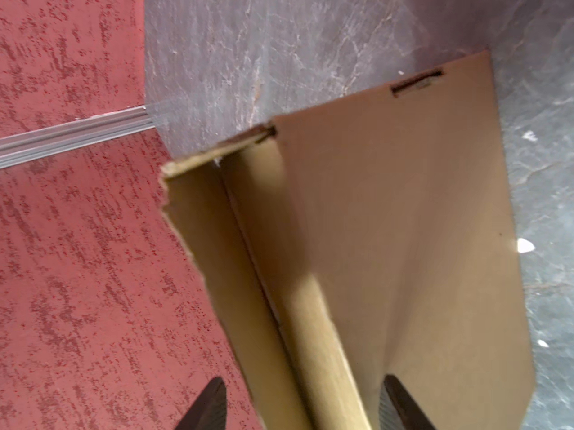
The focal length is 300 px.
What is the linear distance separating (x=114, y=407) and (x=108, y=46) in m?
0.57

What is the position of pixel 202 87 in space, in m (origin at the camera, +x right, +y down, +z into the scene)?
(-0.112, -0.160, 0.413)

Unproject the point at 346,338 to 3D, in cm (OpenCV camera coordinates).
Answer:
(1.7, 3.3, 8.6)

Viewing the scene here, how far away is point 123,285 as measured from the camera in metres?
0.59

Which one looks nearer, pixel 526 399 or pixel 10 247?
pixel 526 399

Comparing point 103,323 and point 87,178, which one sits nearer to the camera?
point 103,323

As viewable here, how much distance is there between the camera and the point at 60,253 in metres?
0.57

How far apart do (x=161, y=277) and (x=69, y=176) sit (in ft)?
0.85

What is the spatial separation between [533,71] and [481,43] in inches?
1.10

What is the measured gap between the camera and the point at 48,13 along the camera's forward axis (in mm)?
433

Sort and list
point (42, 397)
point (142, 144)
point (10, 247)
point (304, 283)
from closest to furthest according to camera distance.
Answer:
point (304, 283)
point (42, 397)
point (10, 247)
point (142, 144)

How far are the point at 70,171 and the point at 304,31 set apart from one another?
59.2 centimetres

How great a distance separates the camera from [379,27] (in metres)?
0.19

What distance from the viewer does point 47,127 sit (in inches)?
23.91

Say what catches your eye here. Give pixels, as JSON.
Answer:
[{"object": "box", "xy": [386, 219]}]

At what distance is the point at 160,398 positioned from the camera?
55.7 centimetres

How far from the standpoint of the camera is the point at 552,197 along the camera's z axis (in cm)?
15.0

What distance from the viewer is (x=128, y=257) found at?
0.61 m
